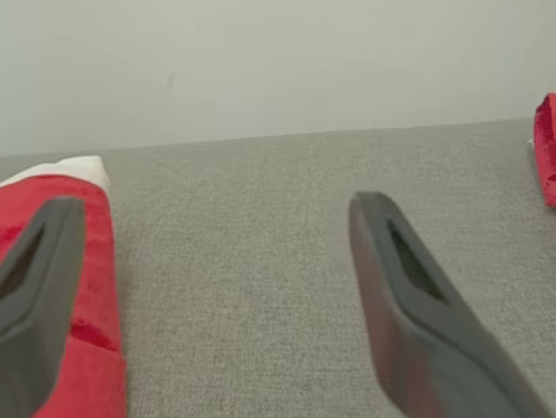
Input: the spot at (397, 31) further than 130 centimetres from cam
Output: No.
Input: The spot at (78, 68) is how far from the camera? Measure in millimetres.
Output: Approx. 632 millimetres.
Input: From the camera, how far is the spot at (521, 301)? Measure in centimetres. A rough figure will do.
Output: Approx. 30 centimetres.
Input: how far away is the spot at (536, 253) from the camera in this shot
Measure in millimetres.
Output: Approx. 325 millimetres.
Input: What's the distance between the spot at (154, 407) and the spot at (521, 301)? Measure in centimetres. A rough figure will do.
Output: Approx. 16 centimetres.
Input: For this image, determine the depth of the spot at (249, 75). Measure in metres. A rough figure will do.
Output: Approx. 0.63 metres.
